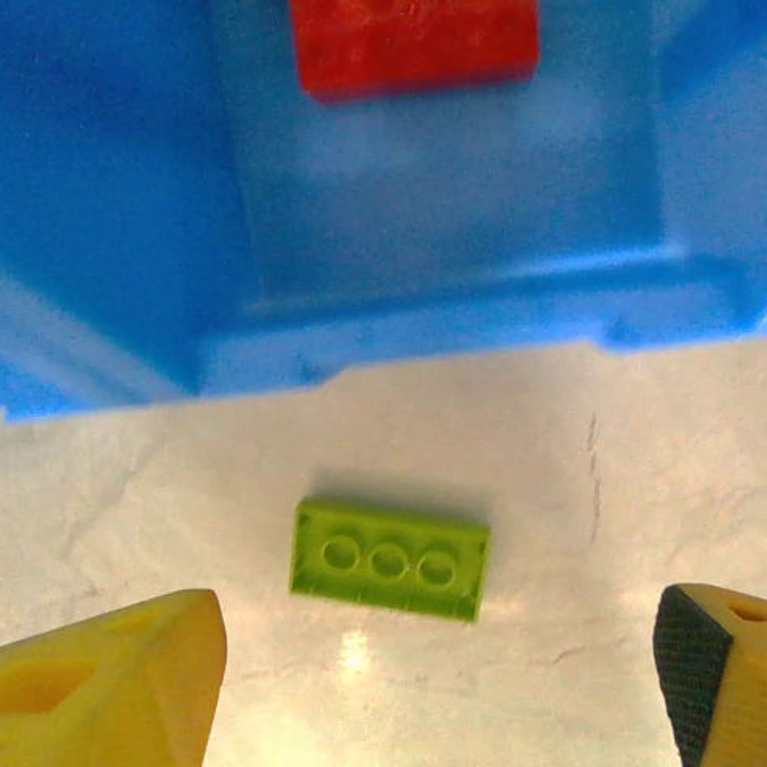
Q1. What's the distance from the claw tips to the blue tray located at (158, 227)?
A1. That's about 108 millimeters.

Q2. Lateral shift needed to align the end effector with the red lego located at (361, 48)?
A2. Roughly 20 millimeters left for the red lego located at (361, 48).

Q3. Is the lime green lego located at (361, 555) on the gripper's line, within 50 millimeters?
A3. no

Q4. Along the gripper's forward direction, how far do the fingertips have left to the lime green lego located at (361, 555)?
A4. I'd say 95 millimeters.

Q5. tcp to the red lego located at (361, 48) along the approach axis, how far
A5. 121 millimeters.

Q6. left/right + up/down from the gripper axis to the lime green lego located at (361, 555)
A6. To line the gripper up with the lime green lego located at (361, 555) in its own frame, it should move 25 millimeters left and 70 millimeters down.

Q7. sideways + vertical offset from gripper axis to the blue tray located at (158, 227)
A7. The sideways and vertical offset from the gripper's axis to the blue tray located at (158, 227) is 64 millimeters left and 42 millimeters up.

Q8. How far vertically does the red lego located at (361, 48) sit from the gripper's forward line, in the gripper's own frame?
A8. About 80 millimeters up.

